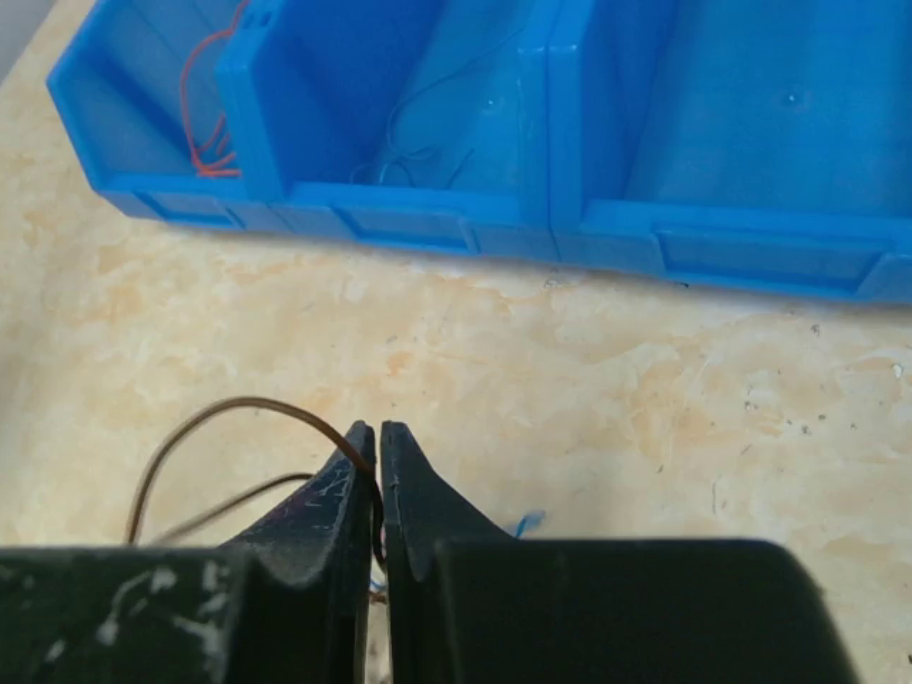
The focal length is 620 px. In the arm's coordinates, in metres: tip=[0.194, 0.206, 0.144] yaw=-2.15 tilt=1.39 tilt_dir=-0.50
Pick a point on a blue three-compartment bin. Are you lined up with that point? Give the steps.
Blue three-compartment bin: at (741, 143)
Spot straight below the gripper: (515, 539)
Gap right in the picture ≈ 0.128 m
Gap up in the picture ≈ 0.170 m
Picture right, in the arm's axes = (cos(yaw), sin(yaw)) = (cos(-2.15), sin(-2.15)) = (-0.547, -0.837)
Picture up, in the arm's axes = (-sin(yaw), cos(yaw)) = (0.837, -0.547)
Move = gap right · picture right + gap up · picture up = 0.128 · (-0.547, -0.837) + 0.170 · (0.837, -0.547) = (0.072, -0.200) m
Target = tip + move = (0.194, 0.206) + (0.072, -0.200) = (0.266, 0.006) m
Length of the move = √(0.072² + (-0.200)²) = 0.213 m
Lined up (within 0.02 m)? 0.213 ≥ 0.02, so no
